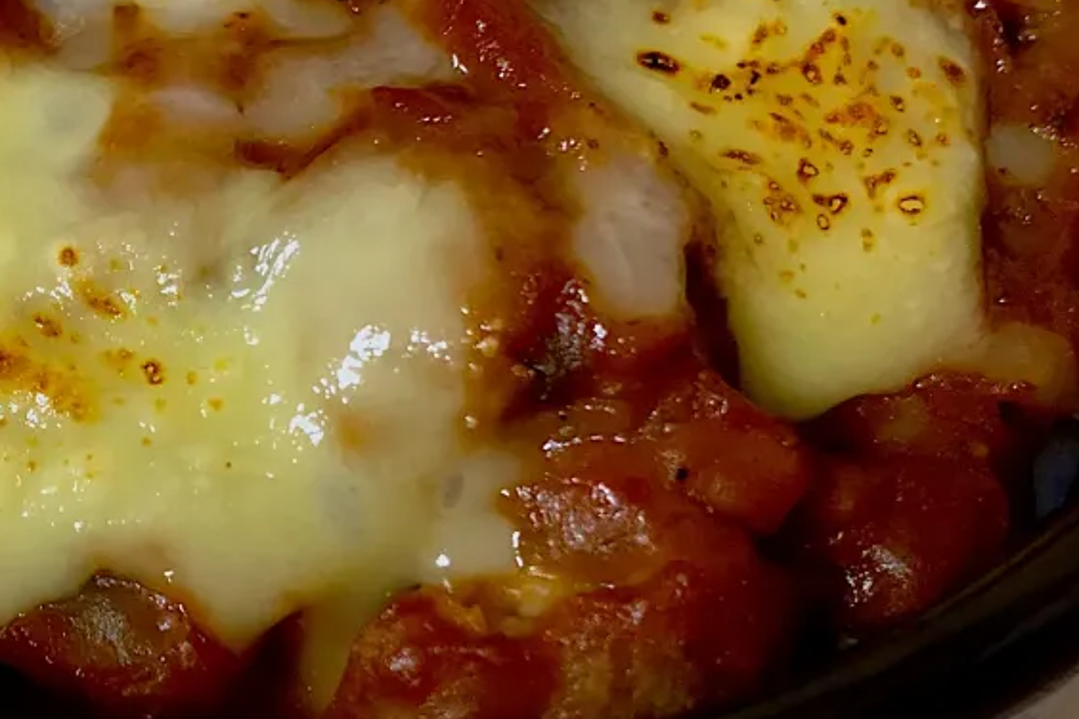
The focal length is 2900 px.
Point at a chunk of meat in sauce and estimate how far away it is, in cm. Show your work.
Position in the image: (555, 664)
Endpoints: (322, 718), (792, 614)
Span in the image = sqrt((792 - 322)^2 + (718 - 614)^2) = 481 px
Physical span ≈ 3.6 cm
Distance = focal length * physical span / span in the image = 2900 * 3.6 / 481 = 21.7 cm
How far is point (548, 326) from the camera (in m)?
0.227
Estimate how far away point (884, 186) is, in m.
0.243
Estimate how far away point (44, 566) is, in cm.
22.0
